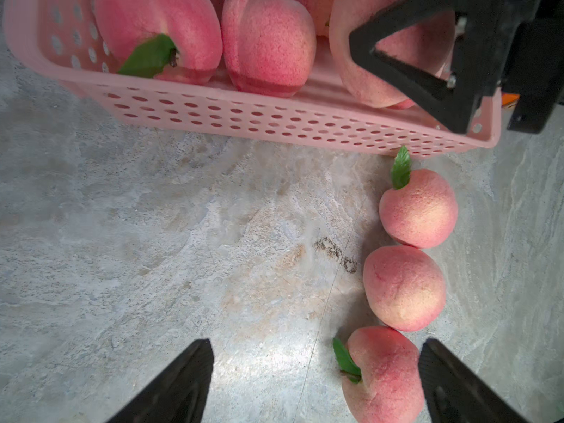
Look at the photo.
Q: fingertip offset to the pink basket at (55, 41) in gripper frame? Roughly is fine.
left 0.14 m, up 0.11 m and forward 0.09 m
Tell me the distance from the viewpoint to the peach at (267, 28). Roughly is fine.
about 0.17 m
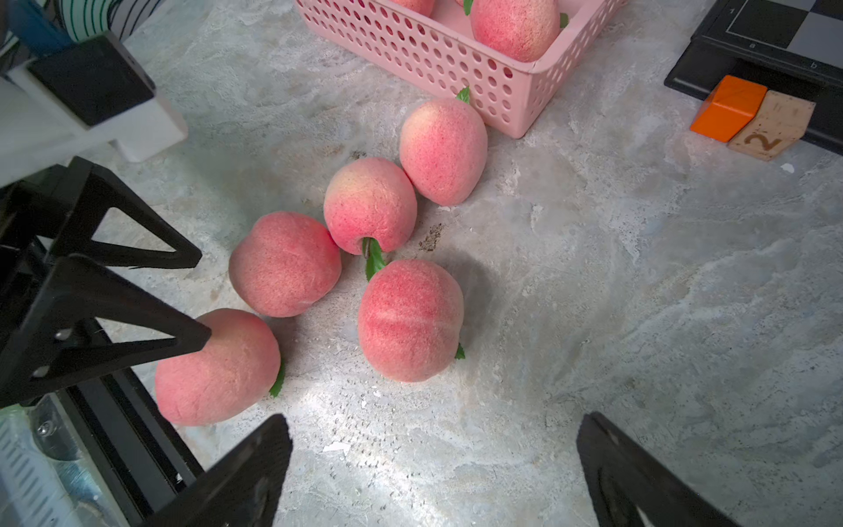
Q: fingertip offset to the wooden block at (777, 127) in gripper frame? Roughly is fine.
right 0.25 m, up 0.07 m and forward 0.17 m
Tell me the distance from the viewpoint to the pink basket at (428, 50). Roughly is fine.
about 0.26 m
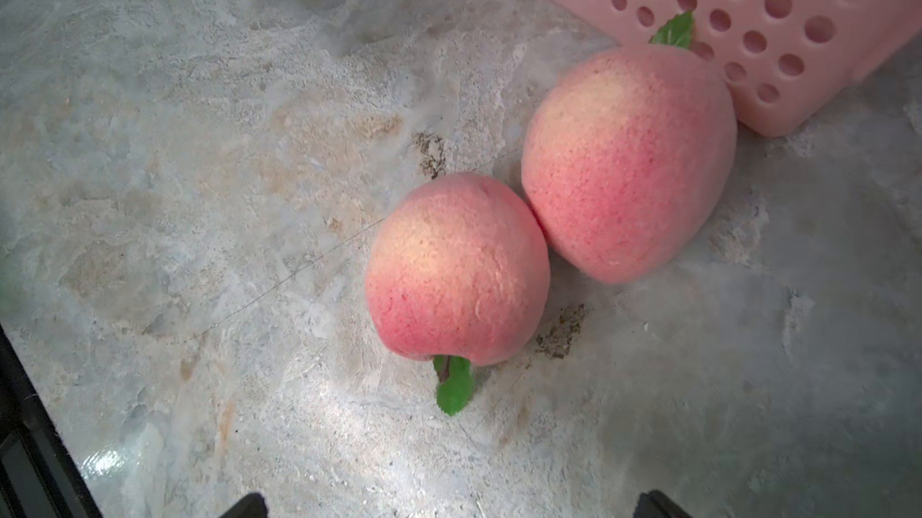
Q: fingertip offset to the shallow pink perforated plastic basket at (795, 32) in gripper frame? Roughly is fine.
right 0.12 m, up 0.11 m and forward 0.09 m
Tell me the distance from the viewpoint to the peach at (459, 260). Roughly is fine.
about 0.12 m
